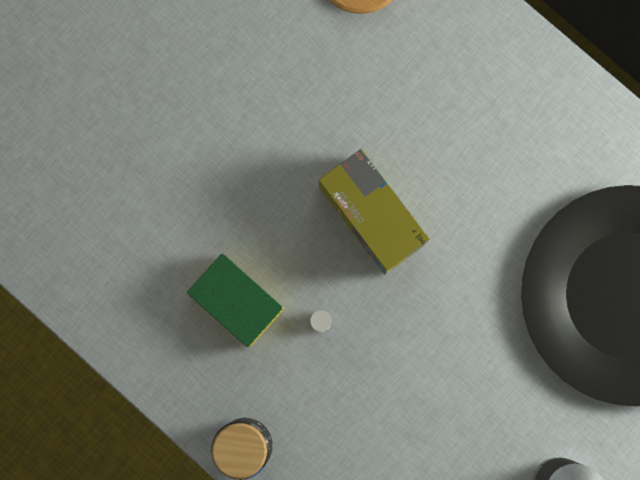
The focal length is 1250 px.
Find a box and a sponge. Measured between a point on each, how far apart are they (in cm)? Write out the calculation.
Box: at (372, 211), depth ≈ 144.7 cm
Sponge: at (235, 300), depth ≈ 147.3 cm
Offset across the image ≈ 19.1 cm
Depth offset = 147.3 - 144.7 = 2.6 cm
Distance = √(offset across the image² + depth offset²) = √(19.1² + 2.6²) = 19.3 cm
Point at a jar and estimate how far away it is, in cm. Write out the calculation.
Position in the image: (241, 448)
Edges: (220, 471), (264, 426)
Size in pixels = √((264 - 220)² + (471 - 426)²) = 63 px
Real size ≈ 7.1 cm
Distance from the camera = focal length · real size / size in pixels = 1250 · 7.1 / 63 = 140.9 cm
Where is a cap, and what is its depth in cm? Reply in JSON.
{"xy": [321, 321], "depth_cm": 148.4}
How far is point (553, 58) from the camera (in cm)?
153.4
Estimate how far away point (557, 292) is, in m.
1.499
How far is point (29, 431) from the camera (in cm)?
235.6
